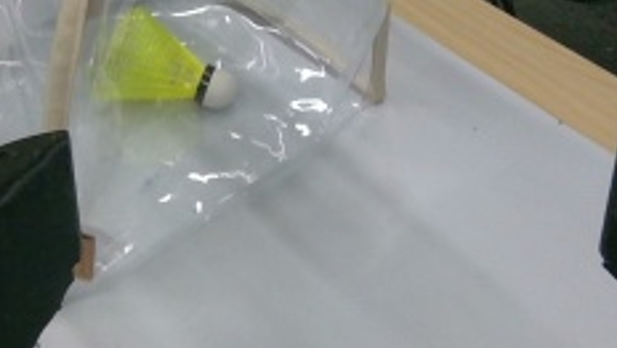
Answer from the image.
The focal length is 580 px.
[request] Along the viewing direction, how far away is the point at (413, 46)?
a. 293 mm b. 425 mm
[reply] b. 425 mm
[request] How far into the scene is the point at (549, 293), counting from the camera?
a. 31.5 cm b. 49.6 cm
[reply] a. 31.5 cm
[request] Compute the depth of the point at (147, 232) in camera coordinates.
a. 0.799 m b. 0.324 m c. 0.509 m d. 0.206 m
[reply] b. 0.324 m
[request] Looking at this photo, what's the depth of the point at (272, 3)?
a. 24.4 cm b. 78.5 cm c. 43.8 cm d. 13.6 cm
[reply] c. 43.8 cm
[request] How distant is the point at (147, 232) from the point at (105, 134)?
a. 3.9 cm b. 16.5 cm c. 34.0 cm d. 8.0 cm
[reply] d. 8.0 cm
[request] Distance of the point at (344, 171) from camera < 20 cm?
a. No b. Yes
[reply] a. No
